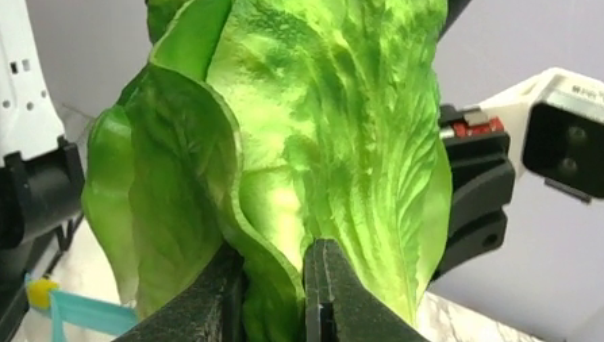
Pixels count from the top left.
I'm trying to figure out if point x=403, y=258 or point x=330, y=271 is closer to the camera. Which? point x=330, y=271
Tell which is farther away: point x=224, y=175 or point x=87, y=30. point x=87, y=30
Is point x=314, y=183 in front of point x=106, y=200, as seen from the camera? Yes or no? Yes.
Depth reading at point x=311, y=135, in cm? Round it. 13
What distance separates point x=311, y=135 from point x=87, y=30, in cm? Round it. 64
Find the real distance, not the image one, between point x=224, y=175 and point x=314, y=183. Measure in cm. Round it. 2
